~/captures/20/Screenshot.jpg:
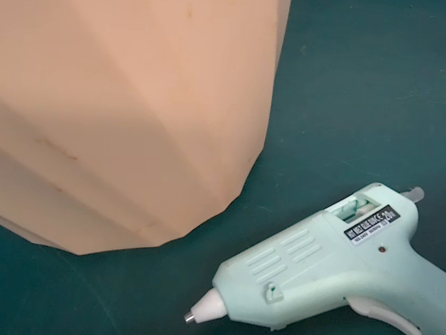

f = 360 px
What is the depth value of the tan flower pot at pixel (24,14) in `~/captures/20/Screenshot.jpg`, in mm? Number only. 76
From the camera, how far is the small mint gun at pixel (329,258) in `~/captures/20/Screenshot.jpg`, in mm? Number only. 140
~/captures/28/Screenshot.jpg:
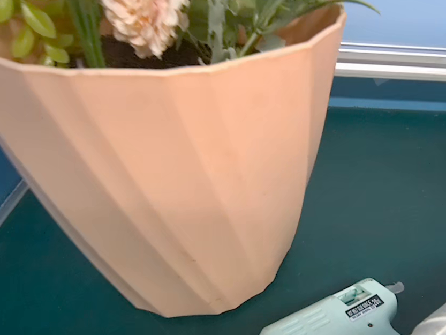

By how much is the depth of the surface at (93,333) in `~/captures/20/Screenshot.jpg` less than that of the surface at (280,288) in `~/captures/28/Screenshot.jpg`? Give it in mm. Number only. 99
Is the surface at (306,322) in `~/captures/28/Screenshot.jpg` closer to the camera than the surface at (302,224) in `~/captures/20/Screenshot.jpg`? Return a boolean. False
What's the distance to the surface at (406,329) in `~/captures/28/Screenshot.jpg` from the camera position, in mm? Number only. 223
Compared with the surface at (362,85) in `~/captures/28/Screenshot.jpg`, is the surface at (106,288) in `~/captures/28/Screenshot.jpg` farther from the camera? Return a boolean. False
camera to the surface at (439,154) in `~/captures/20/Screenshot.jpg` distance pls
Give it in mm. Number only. 193
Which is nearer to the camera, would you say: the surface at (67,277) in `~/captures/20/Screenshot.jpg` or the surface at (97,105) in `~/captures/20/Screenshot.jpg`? surface at (97,105) in `~/captures/20/Screenshot.jpg`
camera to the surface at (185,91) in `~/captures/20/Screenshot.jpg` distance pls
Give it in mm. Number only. 103
